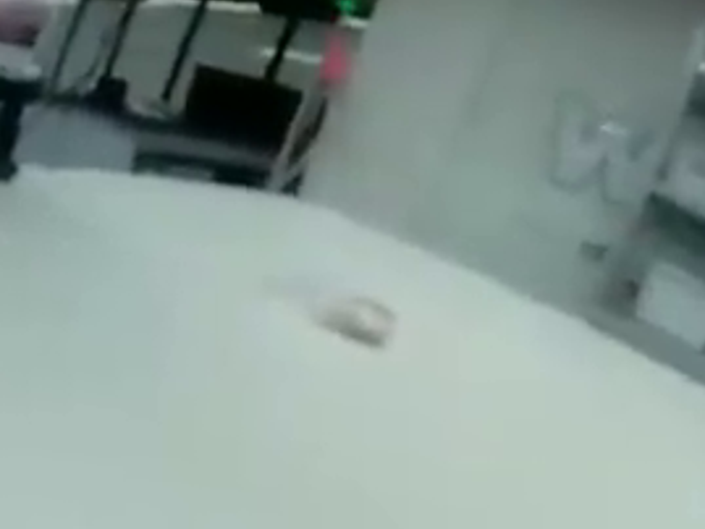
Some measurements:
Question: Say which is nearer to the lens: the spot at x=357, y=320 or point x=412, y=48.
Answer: the spot at x=357, y=320

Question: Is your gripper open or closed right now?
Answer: Can't tell; it's not in view.

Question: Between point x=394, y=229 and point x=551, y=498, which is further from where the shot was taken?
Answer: point x=394, y=229

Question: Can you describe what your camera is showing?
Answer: A blurry, tilted view of a large white table with a small pale and brownish object on it, with a grey wall bearing a raised letter W and some dark equipment in the background.

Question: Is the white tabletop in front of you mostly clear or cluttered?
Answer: It is mostly clear, with just one small blurry item on it.

